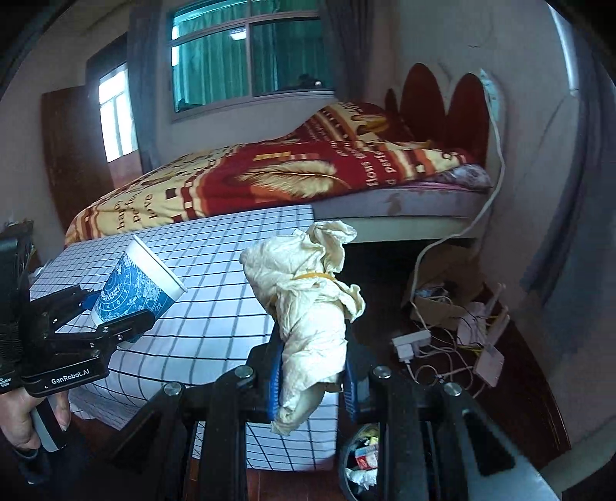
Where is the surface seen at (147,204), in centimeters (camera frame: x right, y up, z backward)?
(-57.8, 21.6, -67.1)

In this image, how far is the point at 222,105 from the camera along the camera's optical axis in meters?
1.691

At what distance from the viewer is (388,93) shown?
1.516 m

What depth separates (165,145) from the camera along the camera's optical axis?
1.790 metres

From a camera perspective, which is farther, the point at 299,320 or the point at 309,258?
the point at 309,258

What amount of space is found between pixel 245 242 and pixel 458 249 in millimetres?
861

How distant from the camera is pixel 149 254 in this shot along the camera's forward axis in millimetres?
155

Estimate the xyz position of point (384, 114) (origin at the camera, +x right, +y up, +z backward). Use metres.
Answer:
(0.482, 0.988, -1.266)

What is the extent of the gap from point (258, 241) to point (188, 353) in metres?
0.302

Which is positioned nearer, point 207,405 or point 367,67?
point 207,405

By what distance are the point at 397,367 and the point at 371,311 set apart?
26.6cm

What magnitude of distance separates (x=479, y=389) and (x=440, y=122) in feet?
3.971

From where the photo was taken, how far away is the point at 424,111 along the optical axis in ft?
3.447

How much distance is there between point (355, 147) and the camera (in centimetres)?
102.2

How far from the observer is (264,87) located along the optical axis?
1.701 meters

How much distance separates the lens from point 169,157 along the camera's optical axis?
6.087 ft

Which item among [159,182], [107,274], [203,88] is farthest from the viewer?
[203,88]
